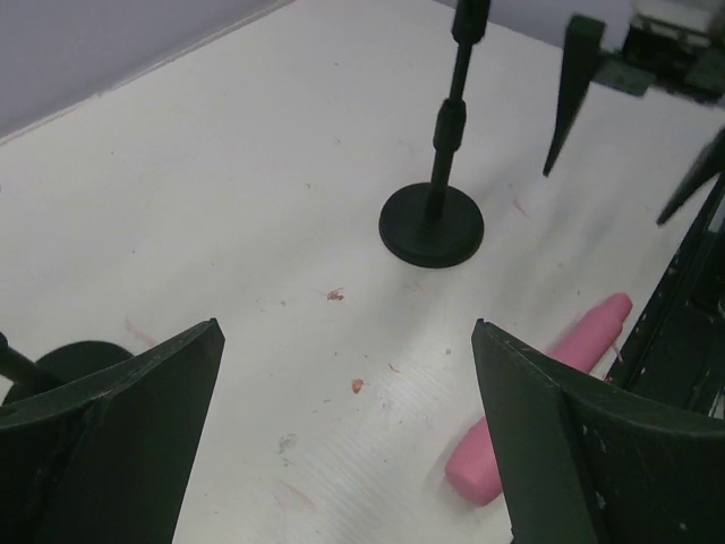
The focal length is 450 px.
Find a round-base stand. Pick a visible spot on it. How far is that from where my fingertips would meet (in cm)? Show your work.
Where the fingertips would meet: pixel (346, 333), depth: about 14.9 cm
Round-base stand: pixel (444, 243), depth: about 44.4 cm
Ahead = object depth - fingertip depth = 44.4 - 14.9 = 29.5 cm
Right of the fingertips: about 8.5 cm
Down from the fingertips: about -5.3 cm
Total distance = sqrt(ahead^2 + right^2 + down^2) = sqrt(29.5^2 + 8.5^2 + (-5.3)^2) = 31.2 cm
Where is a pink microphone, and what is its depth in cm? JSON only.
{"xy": [471, 469], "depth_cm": 30.0}
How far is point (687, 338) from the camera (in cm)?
40.2
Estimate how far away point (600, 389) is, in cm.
8.9
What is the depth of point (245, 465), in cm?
33.8
